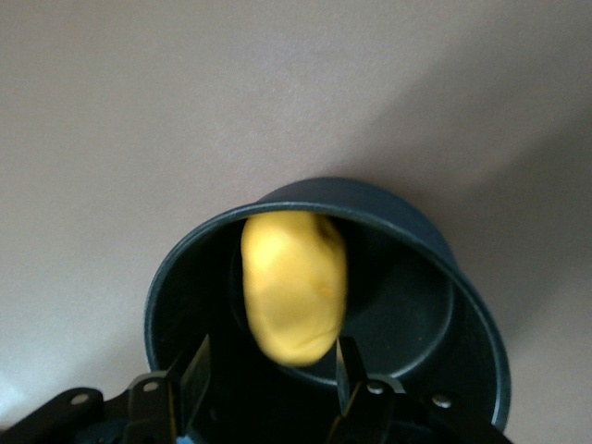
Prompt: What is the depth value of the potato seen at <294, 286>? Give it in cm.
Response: ~17 cm

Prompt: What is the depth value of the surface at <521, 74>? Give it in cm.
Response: ~18 cm

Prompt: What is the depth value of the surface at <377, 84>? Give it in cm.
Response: ~20 cm

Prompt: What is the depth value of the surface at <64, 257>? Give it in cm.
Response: ~30 cm

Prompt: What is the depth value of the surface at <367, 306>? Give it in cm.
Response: ~23 cm

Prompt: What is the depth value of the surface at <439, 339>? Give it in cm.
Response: ~22 cm

